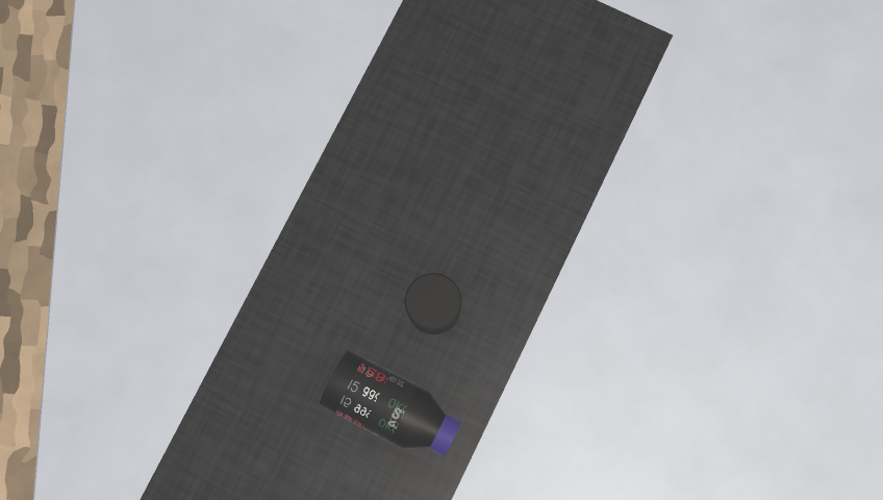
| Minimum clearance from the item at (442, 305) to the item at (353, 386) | 39 mm |
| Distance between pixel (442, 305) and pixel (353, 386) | 91 mm |
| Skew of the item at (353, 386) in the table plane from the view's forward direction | 62° |
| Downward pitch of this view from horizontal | 81° |
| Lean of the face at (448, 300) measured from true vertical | 90° |
